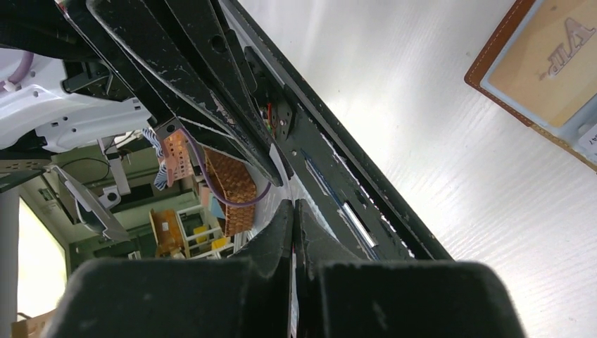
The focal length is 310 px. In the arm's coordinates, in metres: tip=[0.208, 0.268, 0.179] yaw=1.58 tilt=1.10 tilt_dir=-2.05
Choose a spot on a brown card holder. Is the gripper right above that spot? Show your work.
Brown card holder: pixel (508, 24)
Where the gripper would land: (492, 141)
Gap right in the image ≈ -0.008 m (as if seen from straight overhead; perspective puts the point's pixel right of the landing spot)
Gap up in the image ≈ 0.079 m
Image right, in the arm's axes = (cos(yaw), sin(yaw)) = (cos(1.58), sin(1.58)) = (-0.009, 1.000)
Image up, in the arm's axes = (-sin(yaw), cos(yaw)) = (-1.000, -0.009)
Move = gap right * image right + gap up * image up = -0.008 * (-0.009, 1.000) + 0.079 * (-1.000, -0.009) = (-0.079, -0.009) m
Goal = tip + move = (0.208, 0.268) + (-0.079, -0.009) = (0.129, 0.259) m
Length of the move = sqrt((-0.079)^2 + (-0.009)^2) = 0.080 m
Lined up (within 0.02 m)? 0.080 >= 0.02, so no
